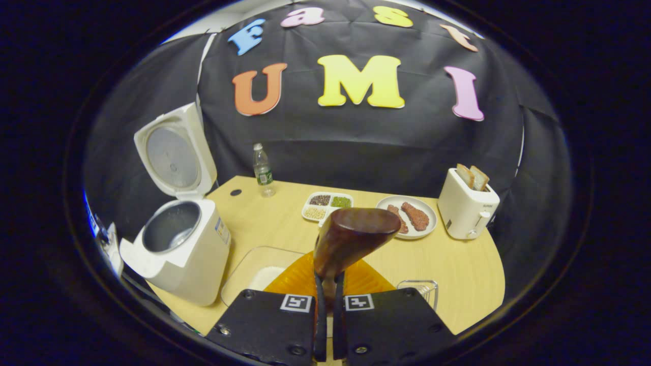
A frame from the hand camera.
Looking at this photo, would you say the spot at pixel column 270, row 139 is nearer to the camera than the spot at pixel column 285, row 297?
no
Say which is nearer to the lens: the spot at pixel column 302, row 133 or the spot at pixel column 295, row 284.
the spot at pixel column 295, row 284
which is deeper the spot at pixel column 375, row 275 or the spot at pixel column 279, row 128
the spot at pixel column 279, row 128
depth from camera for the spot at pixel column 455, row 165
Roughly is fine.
56 cm
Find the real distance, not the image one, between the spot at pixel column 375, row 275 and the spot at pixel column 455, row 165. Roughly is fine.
75 cm
